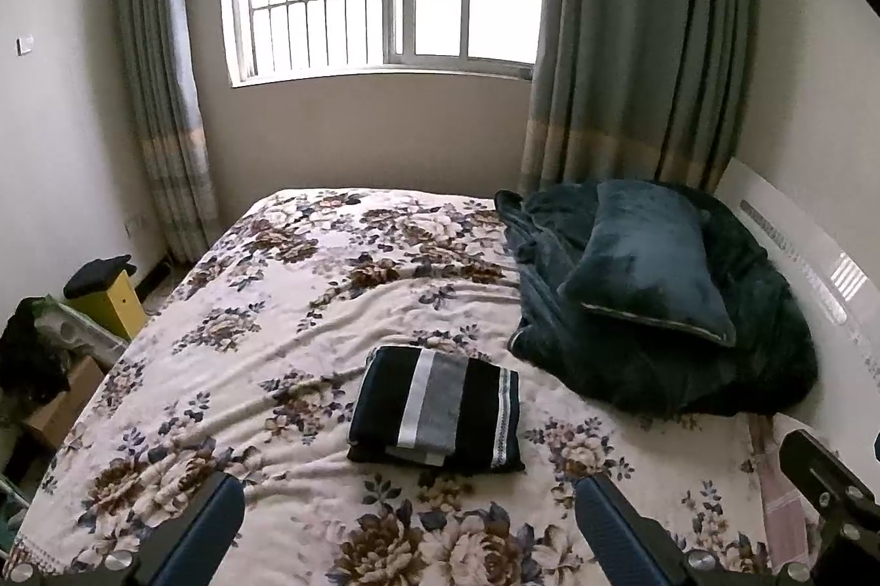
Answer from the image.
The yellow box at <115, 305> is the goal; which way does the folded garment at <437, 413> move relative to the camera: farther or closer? farther
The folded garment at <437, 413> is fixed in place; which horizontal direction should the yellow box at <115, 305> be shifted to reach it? right
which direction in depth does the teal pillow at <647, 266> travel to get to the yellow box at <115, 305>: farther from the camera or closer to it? farther
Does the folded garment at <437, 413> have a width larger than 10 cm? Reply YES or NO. YES
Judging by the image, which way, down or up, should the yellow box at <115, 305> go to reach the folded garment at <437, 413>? down
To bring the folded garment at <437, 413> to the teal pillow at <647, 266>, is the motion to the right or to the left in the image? right
